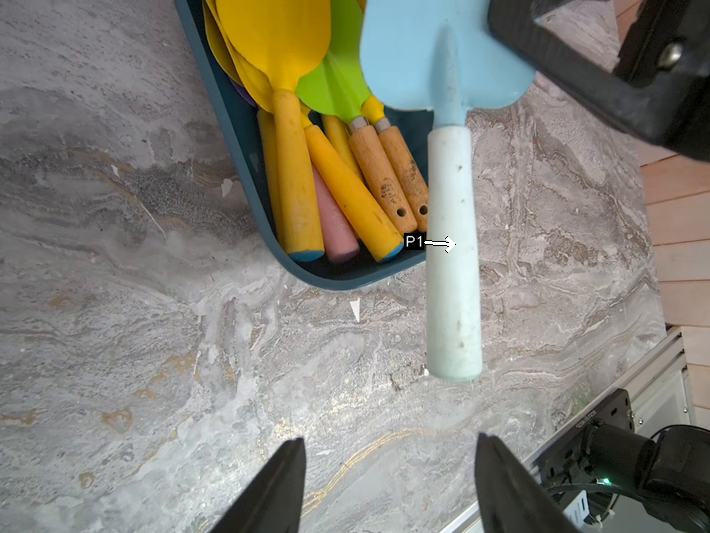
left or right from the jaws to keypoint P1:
Right.
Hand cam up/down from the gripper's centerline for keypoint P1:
Up.
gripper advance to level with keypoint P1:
5.0 cm.
